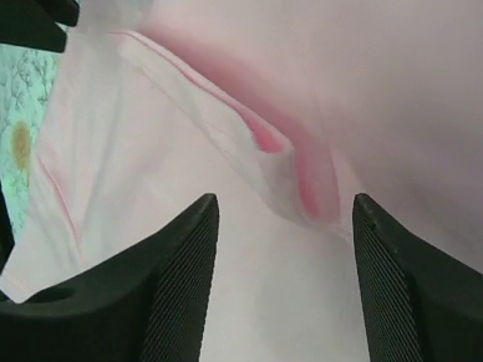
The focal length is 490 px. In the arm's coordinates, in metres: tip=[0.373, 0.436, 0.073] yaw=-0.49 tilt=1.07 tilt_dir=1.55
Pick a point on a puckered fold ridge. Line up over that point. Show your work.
Puckered fold ridge: at (295, 171)
Spot straight below the gripper: (373, 193)
Gap right in the image ≈ -0.029 m
Gap up in the image ≈ 0.008 m
Image right, in the arm's axes = (cos(yaw), sin(yaw)) = (cos(-0.49), sin(-0.49)) = (0.882, -0.471)
Image up, in the arm's axes = (-sin(yaw), cos(yaw)) = (0.471, 0.882)
Move = gap right × image right + gap up × image up = -0.029 × (0.882, -0.471) + 0.008 × (0.471, 0.882) = (-0.022, 0.021) m
New position = tip + move = (0.373, 0.436) + (-0.022, 0.021) = (0.351, 0.457) m
Length of the move = √((-0.022)² + 0.021²) = 0.030 m
Lined up to begin with (within 0.02 m)? 0.030 ≥ 0.02, so no
